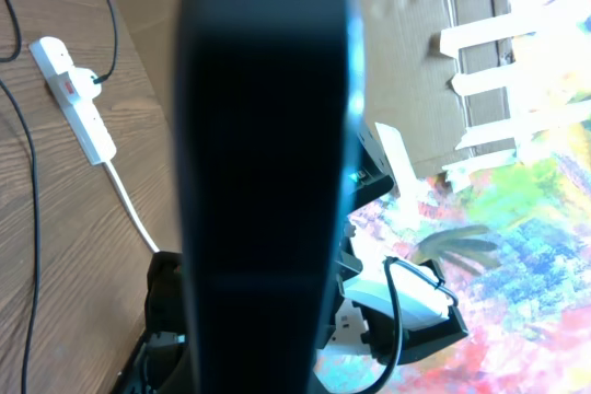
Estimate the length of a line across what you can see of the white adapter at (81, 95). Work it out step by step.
True size ≈ 7.0 cm
Edge pixels: (60, 107), (100, 86)
Apparent size = √((100 - 60)² + (107 - 86)²) = 45 px
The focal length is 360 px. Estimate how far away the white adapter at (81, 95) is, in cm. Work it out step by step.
Distance = focal length × true size / apparent size = 360 × 7.0 / 45 = 56.0 cm
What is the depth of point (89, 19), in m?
0.73
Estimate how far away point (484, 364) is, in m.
1.24
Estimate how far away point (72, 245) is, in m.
0.51
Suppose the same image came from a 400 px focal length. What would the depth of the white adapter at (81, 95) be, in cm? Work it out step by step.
Distance = focal length × true size / apparent size = 400 × 7.0 / 45 = 62.2 cm
